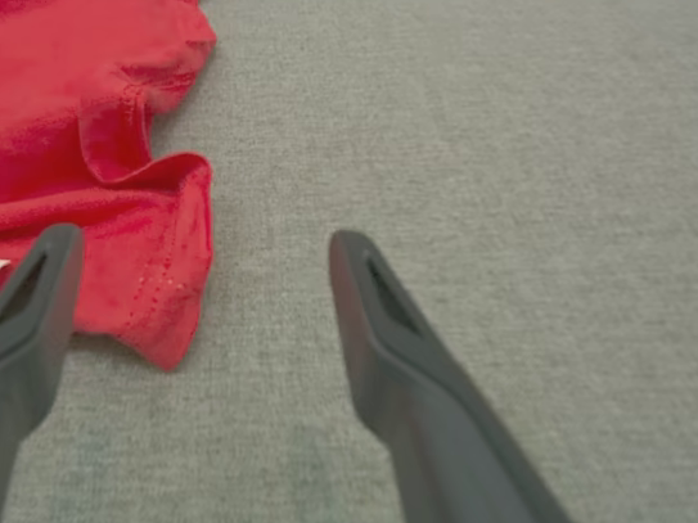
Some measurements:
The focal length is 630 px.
Could you estimate how far the spot at (328, 482) is from the camera? Don't use digits.
Answer: Fourteen centimetres.
Could you estimate how far the spot at (478, 197) is from the camera? Don't use digits.
Answer: Twenty-one centimetres.
Could you estimate how far the spot at (477, 445) is from the camera? Don't use digits.
Answer: Eight centimetres.
Could you estimate how far the spot at (602, 132) is from the camera? Don't use digits.
Answer: Twenty-four centimetres.
Could you estimate how far the spot at (180, 136) is from the camera? Don't use digits.
Answer: Twenty-one centimetres.
